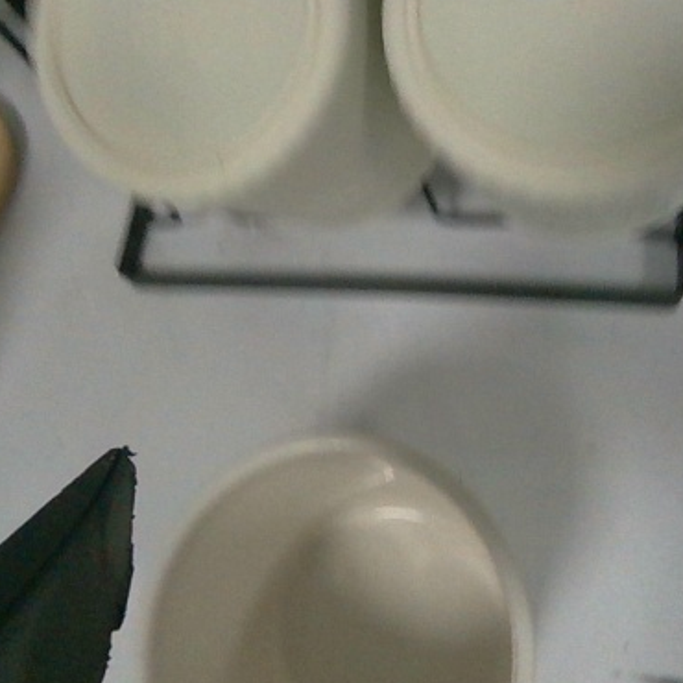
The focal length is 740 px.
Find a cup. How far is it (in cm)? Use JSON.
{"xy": [338, 587], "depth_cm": 24.5}
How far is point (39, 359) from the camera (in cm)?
31.5
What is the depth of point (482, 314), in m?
0.28
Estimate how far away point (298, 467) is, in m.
0.19
